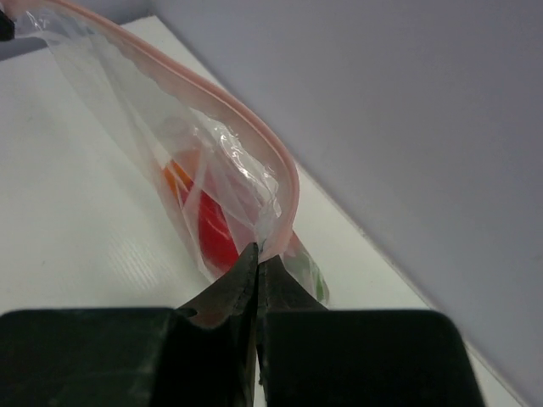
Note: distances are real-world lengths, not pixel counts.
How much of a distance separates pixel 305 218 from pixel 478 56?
0.953ft

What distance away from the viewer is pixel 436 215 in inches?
13.96

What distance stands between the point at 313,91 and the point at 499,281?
29.4 cm

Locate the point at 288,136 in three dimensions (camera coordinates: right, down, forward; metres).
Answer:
(0.023, -0.107, 0.521)

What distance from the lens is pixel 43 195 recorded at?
17.76 inches

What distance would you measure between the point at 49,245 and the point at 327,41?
1.352ft

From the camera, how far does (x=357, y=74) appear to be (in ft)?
1.132

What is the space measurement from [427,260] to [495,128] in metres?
0.190

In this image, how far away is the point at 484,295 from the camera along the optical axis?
1.158 feet

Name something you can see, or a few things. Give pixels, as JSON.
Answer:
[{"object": "pink strip", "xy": [246, 140]}]

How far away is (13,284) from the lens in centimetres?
38.9

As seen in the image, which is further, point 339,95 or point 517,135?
point 339,95

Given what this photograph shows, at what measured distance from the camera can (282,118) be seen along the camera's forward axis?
1.663ft

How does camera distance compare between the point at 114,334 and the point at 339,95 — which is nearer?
the point at 114,334

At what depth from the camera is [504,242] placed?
30.3 cm

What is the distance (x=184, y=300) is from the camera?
0.403 meters

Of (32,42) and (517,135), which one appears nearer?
(517,135)

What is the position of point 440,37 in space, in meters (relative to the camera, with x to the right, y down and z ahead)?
(0.131, -0.132, 0.259)
